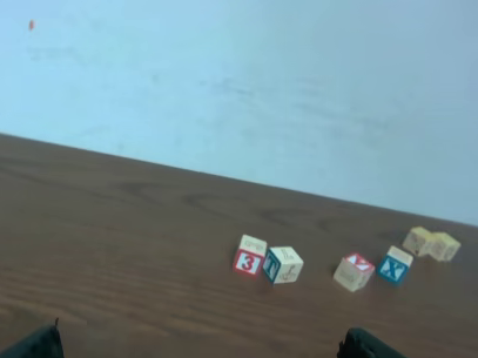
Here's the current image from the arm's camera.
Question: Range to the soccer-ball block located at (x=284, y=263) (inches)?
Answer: 16.1 in

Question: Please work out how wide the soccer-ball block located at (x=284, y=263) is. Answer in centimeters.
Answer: 4.2 cm

